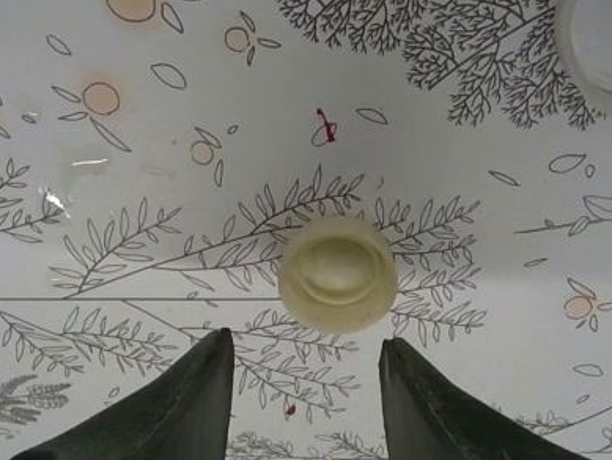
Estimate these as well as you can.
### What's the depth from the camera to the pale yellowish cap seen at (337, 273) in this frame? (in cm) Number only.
16.5

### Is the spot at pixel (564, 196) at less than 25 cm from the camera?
Yes.

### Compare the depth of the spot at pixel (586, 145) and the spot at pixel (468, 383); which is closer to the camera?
spot at pixel (586, 145)

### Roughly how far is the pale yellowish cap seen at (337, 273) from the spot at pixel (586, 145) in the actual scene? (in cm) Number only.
6.9

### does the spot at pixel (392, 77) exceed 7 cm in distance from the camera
Yes.

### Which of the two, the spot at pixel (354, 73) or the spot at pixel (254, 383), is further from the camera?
spot at pixel (254, 383)

